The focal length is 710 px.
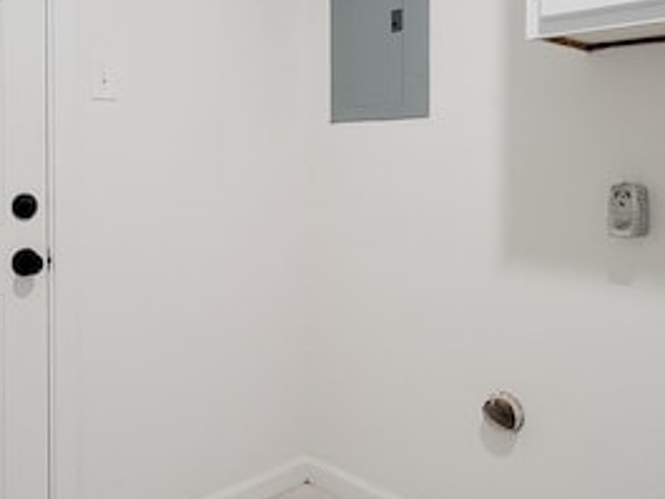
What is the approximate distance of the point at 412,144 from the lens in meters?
2.20

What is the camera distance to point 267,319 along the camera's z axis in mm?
2459

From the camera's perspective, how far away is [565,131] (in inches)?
74.4

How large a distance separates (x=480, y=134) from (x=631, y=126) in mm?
396

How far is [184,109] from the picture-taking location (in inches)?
82.5

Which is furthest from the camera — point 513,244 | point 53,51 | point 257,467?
point 257,467

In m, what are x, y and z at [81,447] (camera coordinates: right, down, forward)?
(-0.70, 0.54, 1.93)

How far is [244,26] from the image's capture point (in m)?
2.26

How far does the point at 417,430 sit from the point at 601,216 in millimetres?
875

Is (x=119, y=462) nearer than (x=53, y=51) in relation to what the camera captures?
No

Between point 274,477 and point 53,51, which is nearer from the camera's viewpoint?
point 53,51

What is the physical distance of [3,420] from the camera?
1745 mm

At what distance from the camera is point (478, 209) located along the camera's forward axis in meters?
2.09

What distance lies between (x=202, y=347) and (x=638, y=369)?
120cm

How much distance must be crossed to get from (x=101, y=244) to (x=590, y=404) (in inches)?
52.8

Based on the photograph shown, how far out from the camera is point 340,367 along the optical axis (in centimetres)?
251

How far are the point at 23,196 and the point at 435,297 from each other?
4.00ft

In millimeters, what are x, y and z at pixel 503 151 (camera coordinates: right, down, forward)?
(451, -279, 2012)

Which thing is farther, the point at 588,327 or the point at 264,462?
the point at 264,462

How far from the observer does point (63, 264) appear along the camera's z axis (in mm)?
1814

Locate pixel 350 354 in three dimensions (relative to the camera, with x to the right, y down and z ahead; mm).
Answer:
(38, 343, 2472)

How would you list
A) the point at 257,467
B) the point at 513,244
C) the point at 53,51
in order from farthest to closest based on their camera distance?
the point at 257,467
the point at 513,244
the point at 53,51

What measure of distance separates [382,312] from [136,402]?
82cm
